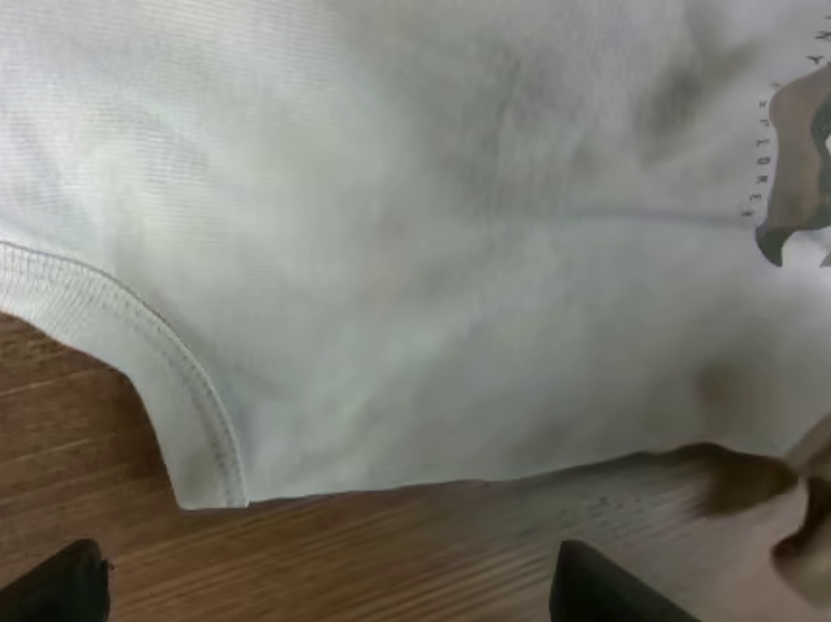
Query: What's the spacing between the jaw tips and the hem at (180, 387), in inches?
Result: 2 in
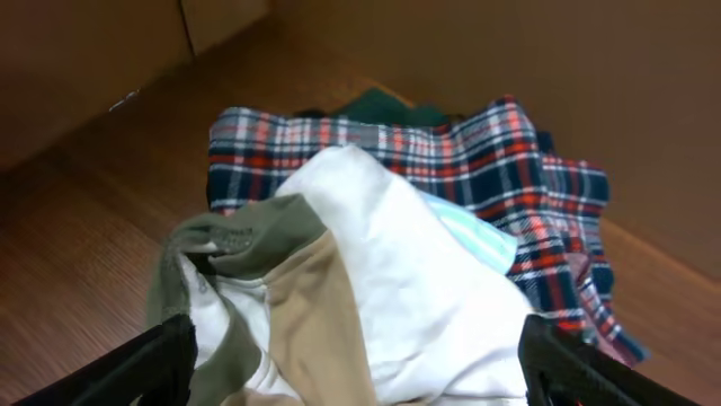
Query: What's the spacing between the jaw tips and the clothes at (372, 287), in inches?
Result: 2 in
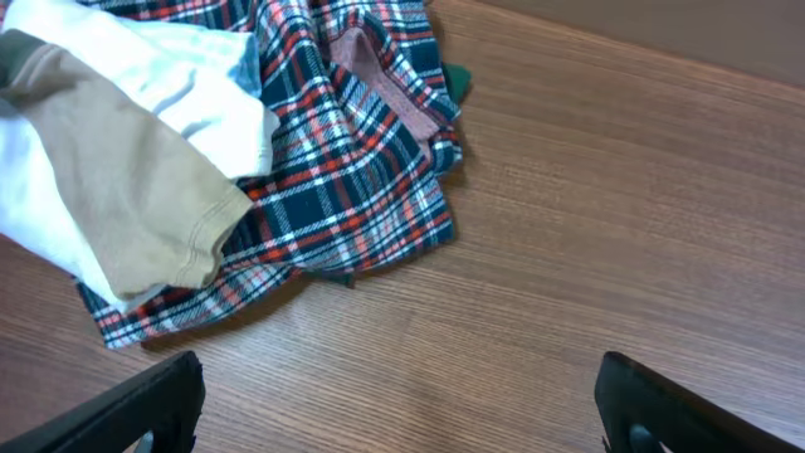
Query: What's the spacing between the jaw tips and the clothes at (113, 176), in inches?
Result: 8 in
